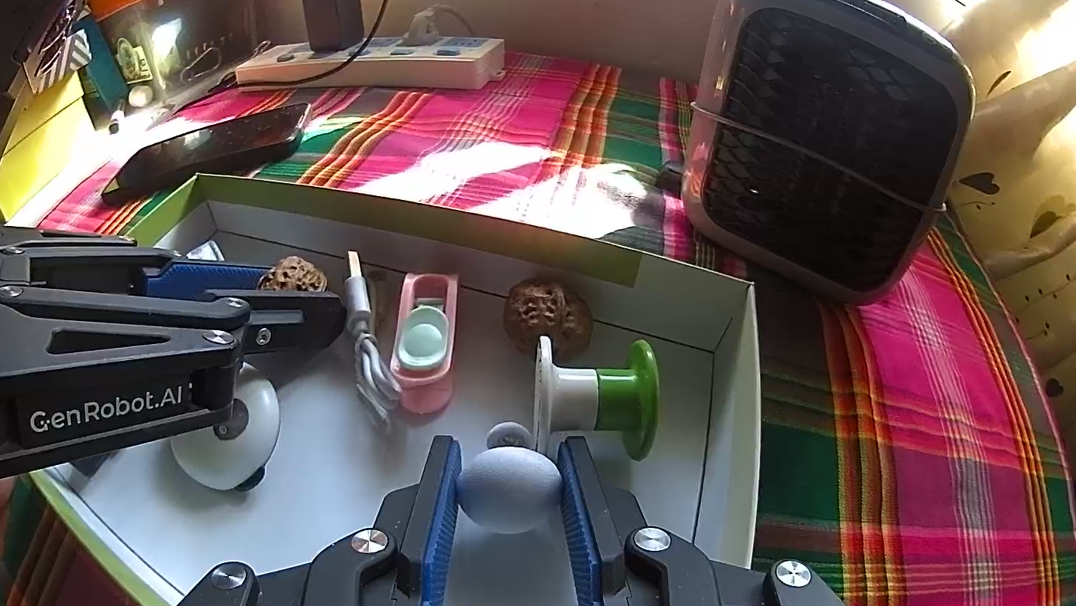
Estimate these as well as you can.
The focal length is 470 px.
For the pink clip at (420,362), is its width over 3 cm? nope
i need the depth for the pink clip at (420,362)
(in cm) 12.8 cm
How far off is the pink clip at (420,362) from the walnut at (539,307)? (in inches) 1.5 in
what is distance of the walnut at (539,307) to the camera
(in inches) 5.5 in
